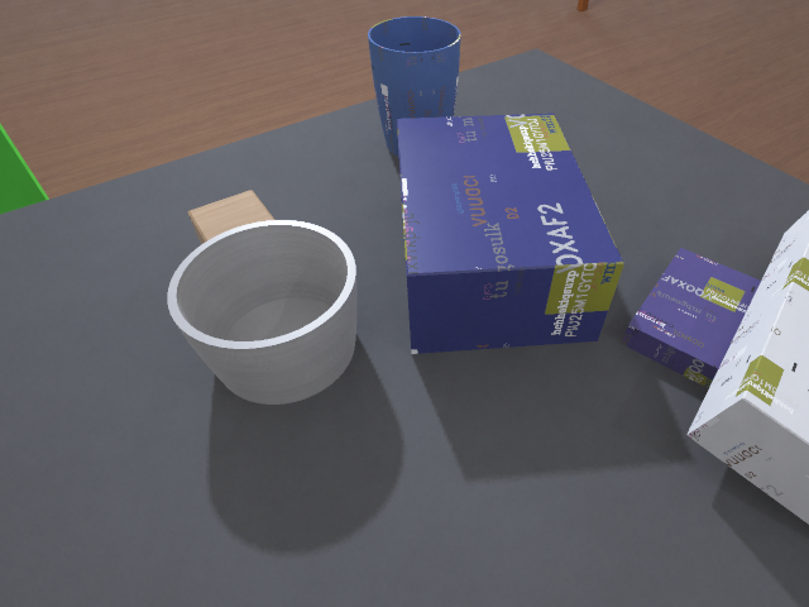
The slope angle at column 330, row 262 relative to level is 84 degrees.
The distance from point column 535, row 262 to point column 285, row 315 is 5.1 in.
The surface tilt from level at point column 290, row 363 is 84 degrees.
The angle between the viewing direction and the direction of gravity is 43 degrees.
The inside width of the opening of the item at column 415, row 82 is 2.2 in.
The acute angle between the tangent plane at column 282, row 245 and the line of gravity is 5 degrees.
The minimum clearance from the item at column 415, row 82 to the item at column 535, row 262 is 1.4 in.
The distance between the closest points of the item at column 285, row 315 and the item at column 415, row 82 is 5.1 in.
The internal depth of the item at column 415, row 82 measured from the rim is 2.7 in.
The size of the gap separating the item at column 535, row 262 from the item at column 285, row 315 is 0.8 in.
